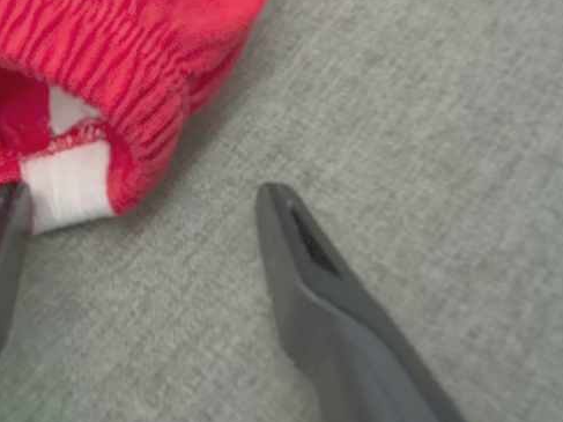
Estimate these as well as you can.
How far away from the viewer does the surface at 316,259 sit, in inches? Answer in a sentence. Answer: In camera coordinates, the surface at 316,259 has a depth of 3.7in.
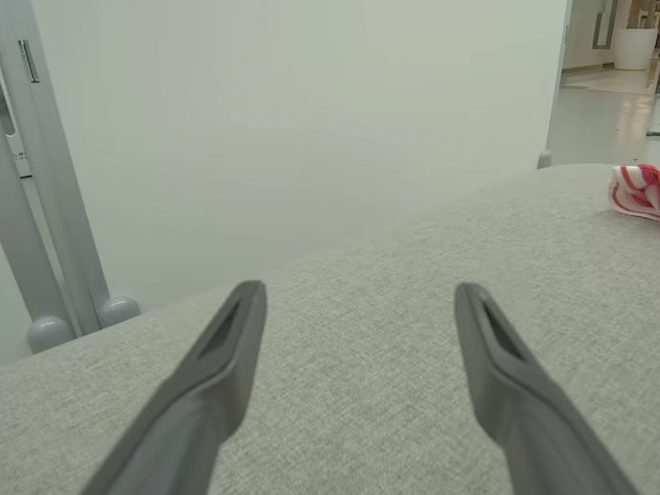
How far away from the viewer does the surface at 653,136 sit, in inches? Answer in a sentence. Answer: In camera coordinates, the surface at 653,136 has a depth of 94.4in.
